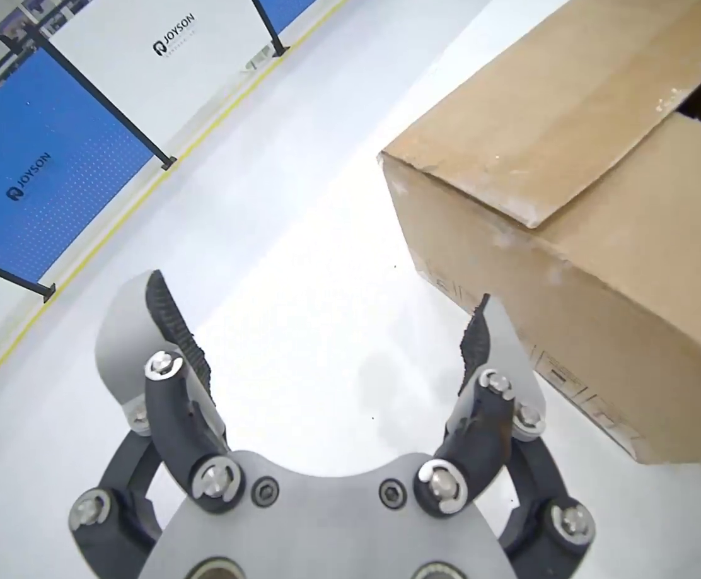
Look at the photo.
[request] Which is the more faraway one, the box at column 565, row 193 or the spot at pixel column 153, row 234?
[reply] spot at pixel column 153, row 234
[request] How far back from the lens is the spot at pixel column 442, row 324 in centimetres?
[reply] 31
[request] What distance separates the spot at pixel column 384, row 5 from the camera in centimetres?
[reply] 229
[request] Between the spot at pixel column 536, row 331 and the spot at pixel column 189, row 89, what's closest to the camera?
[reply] spot at pixel column 536, row 331
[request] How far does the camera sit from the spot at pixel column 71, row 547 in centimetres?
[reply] 108
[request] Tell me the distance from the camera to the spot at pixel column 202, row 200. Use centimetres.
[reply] 188
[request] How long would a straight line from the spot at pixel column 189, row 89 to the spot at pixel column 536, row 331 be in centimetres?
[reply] 296
